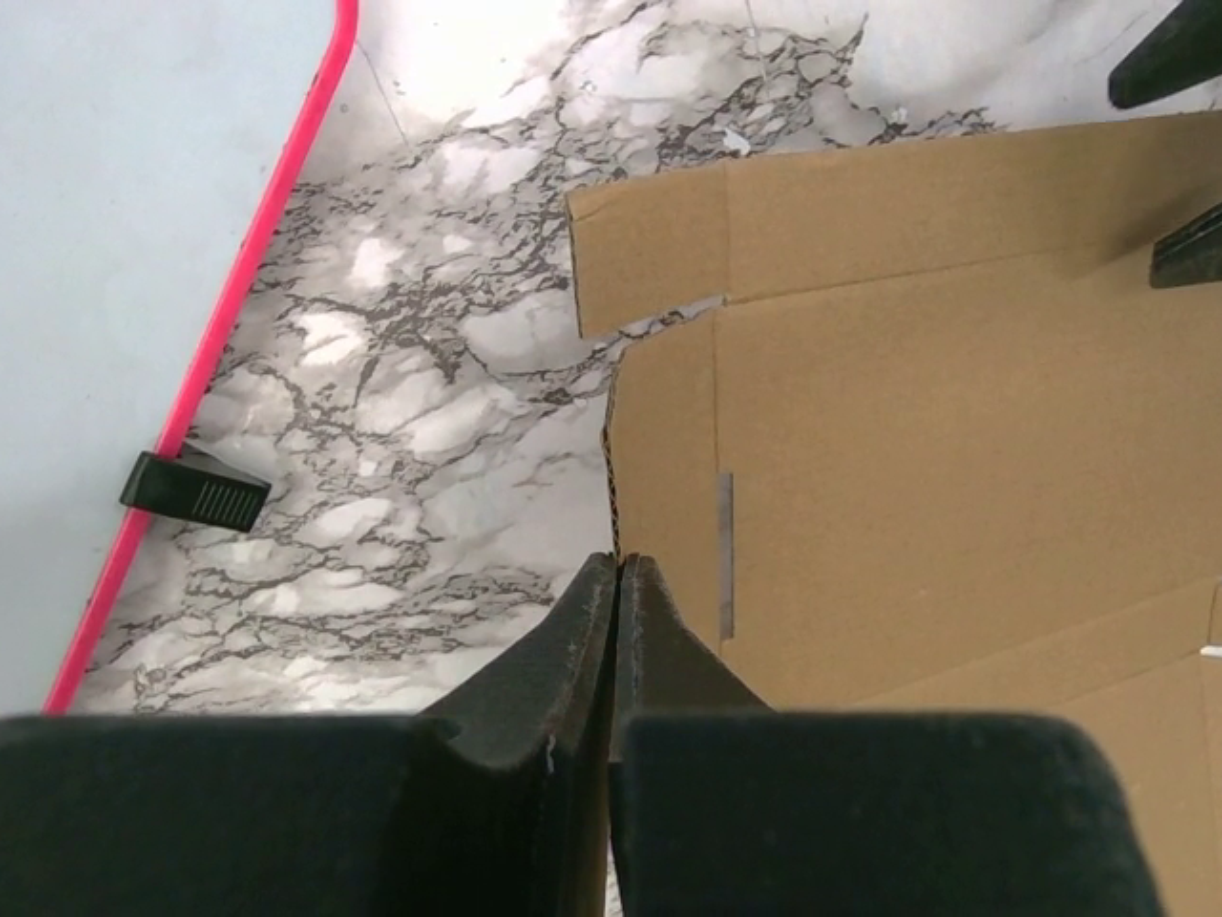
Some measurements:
With the small black clip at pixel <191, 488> as the goal, is the required motion of the cardboard at pixel <955, 469> to the left or to the right in the image?
(1) right
(2) left
Answer:
2
Toward which side of the frame must the whiteboard at pixel <67, 125> be moved to get to the cardboard at pixel <955, 469>? Pick left or right.
(1) right
(2) left
Answer:
1
The cardboard at pixel <955, 469> is the goal: which vertical direction on screen gets the whiteboard at pixel <67, 125> there?
(1) up
(2) down
Answer:
2
